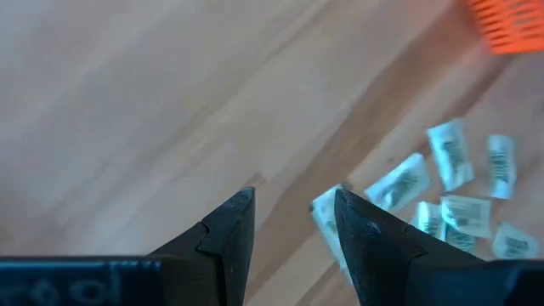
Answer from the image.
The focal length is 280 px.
L/R offset from the jaws to the white packet at (446, 137) ... Right: 14.7 cm.
the pale sweetener packet at (501, 149) left/right of gripper ... Right.
the white packet at (446, 137) forward offset from fingertips along the gripper's axis ... 14.4 cm.
gripper advance to level with the pale sweetener packet at (501, 149) ... 15.8 cm.
